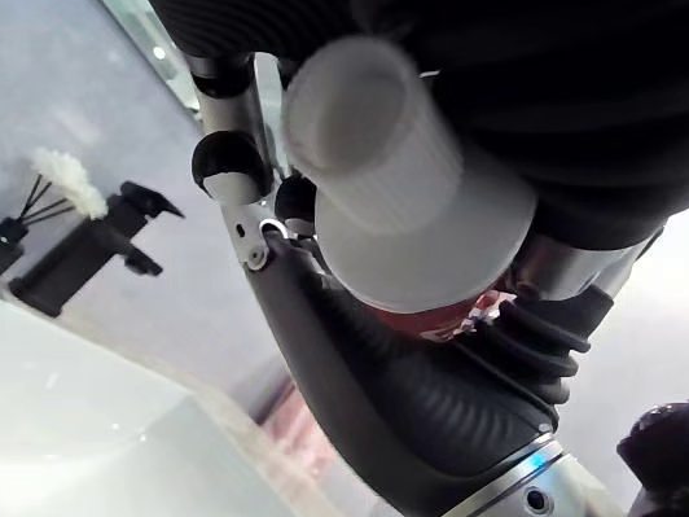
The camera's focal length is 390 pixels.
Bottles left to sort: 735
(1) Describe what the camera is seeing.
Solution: A white plastic bottle with a narrow cap is held close to the camera among black and silver robot hand parts. Behind it are a pale grey surface and a glossy whitish area at the lower left. A black clamp-like object and something white and fluffy lie off to the left.
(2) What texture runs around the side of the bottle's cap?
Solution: Fine vertical ridges
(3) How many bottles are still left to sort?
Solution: 735 bottles
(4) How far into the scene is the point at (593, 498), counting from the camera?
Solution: 0.078 metres
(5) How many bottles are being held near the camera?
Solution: There is one bottle.
